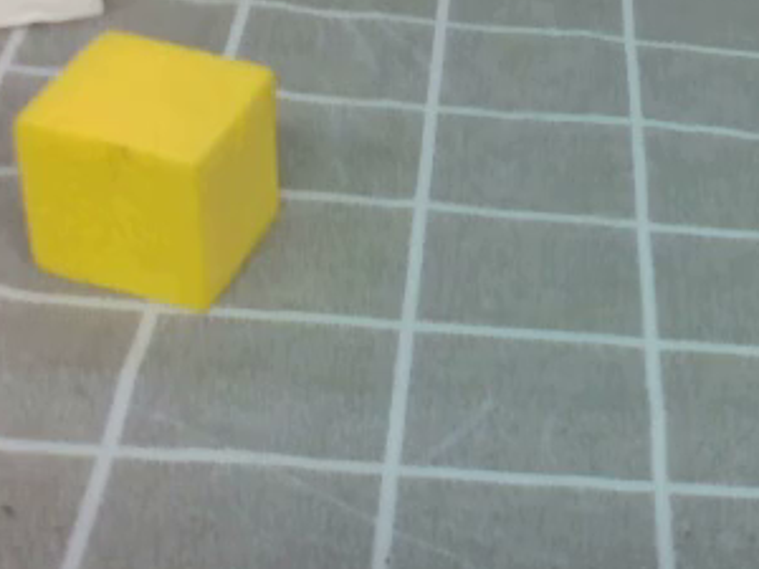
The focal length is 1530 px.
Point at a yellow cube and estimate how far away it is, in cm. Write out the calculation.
Position in the image: (150, 145)
Edges: (15, 136), (275, 198)
Apparent size = sqrt((275 - 15)**2 + (198 - 136)**2) = 267 px
Actual size ~ 5.2 cm
Distance from the camera = focal length * actual size / apparent size = 1530 * 5.2 / 267 = 29.8 cm
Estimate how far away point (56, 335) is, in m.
0.288
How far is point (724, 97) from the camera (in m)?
0.383
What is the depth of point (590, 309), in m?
0.313
